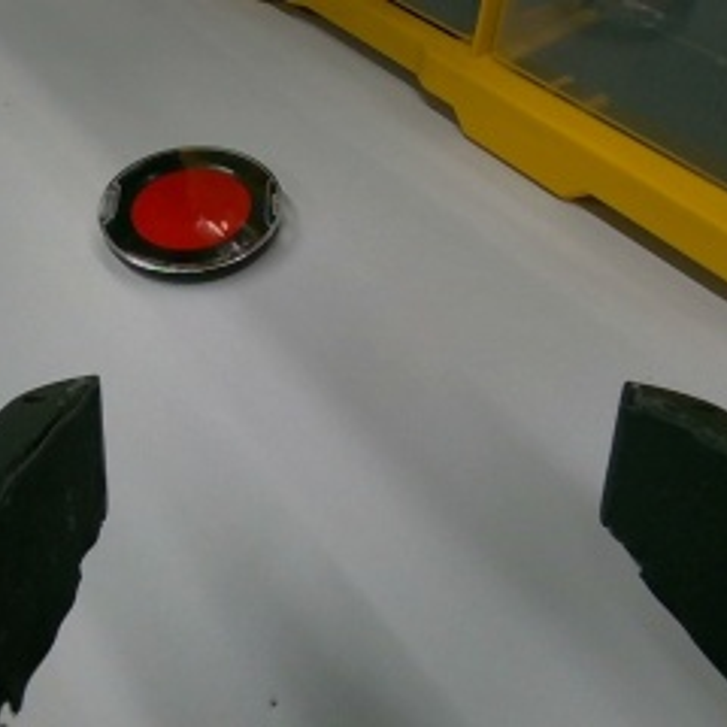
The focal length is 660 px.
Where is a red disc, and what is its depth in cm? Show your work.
Position in the image: (189, 207)
Endpoints: (131, 209), (249, 209)
Apparent size = 249 - 131 = 118 px
Actual size ≈ 4.0 cm
Depth = focal length × actual size / apparent size = 660 × 4.0 / 118 = 22.4 cm
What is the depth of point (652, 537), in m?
0.089
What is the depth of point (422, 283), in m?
0.210
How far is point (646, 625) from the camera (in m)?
0.147
